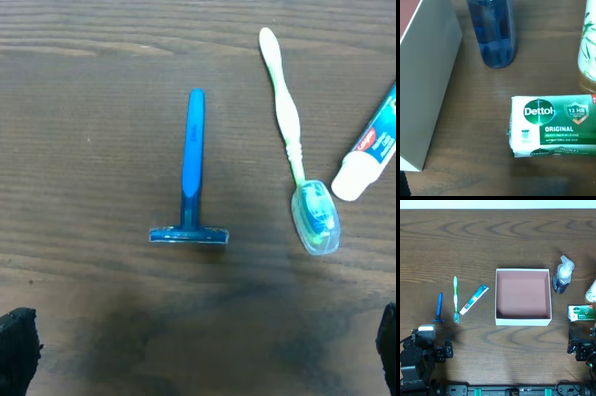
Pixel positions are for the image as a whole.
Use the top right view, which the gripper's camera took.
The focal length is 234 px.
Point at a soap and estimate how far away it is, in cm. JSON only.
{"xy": [561, 127], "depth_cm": 19.3}
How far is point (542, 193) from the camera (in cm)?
19.5
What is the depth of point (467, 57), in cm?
29.2
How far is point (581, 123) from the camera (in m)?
0.19
